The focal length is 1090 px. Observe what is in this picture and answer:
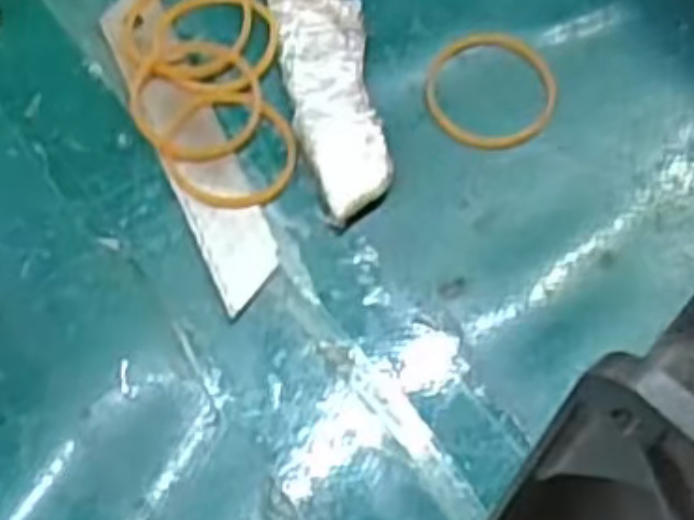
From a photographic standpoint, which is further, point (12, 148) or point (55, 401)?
point (12, 148)

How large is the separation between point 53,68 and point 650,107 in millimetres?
152

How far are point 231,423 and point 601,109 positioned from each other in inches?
4.82

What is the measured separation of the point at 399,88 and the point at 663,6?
0.245ft

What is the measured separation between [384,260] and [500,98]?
54 mm

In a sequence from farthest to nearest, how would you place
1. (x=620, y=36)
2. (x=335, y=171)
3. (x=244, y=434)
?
1. (x=620, y=36)
2. (x=335, y=171)
3. (x=244, y=434)

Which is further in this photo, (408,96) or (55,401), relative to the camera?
(408,96)

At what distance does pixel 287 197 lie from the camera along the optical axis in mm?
264

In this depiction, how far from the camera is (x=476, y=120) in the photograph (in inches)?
10.79

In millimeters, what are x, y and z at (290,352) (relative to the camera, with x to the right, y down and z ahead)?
(-13, 21, 246)

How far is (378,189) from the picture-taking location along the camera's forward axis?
10.28 inches

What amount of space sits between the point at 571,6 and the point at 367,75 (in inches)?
2.31

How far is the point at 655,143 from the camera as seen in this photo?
0.896ft

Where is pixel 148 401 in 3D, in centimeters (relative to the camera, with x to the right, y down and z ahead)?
(-4.4, 3.1, 23.7)

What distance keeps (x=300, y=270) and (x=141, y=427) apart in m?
0.05

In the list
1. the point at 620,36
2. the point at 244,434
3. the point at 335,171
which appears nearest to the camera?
the point at 244,434

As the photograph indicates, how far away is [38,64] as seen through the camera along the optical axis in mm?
279

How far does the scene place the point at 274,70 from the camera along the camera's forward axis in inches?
10.93

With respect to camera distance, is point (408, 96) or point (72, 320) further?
point (408, 96)

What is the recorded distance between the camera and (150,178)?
264 mm

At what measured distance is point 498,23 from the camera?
288 millimetres

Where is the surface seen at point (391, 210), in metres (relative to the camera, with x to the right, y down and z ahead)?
(0.011, -0.012, 0.264)

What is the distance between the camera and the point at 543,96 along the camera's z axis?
0.912ft
